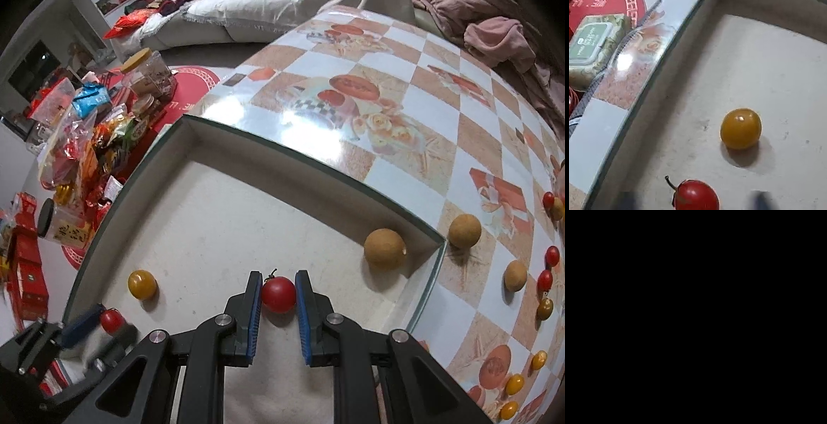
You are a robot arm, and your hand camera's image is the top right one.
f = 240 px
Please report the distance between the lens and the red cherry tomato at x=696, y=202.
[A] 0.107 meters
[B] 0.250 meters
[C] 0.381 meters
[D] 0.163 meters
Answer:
A
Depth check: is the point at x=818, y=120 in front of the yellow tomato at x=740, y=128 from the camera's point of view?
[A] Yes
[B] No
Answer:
B
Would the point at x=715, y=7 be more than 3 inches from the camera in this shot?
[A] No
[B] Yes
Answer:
B
